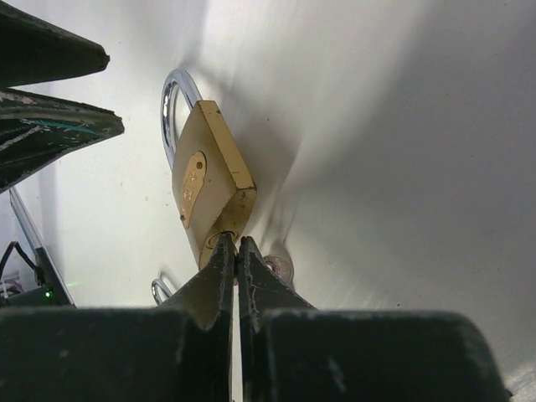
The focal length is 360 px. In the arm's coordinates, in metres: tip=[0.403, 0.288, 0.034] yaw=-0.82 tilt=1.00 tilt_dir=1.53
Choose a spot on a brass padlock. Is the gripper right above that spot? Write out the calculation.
Brass padlock: pixel (212, 179)
Where the gripper would land: (277, 230)
Gap right in the image ≈ -0.009 m
Gap up in the image ≈ 0.027 m
Image right, in the arm's axes = (cos(yaw), sin(yaw)) = (cos(-0.82), sin(-0.82)) = (0.682, -0.731)
Image up, in the arm's axes = (-sin(yaw), cos(yaw)) = (0.731, 0.682)
Move = gap right × image right + gap up × image up = -0.009 × (0.682, -0.731) + 0.027 × (0.731, 0.682) = (0.014, 0.025) m
Target = tip + move = (0.403, 0.288) + (0.014, 0.025) = (0.417, 0.313) m
Distance to move = √(0.014² + 0.025²) = 0.029 m
Lined up (within 0.02 m)? 0.029 ≥ 0.02, so no
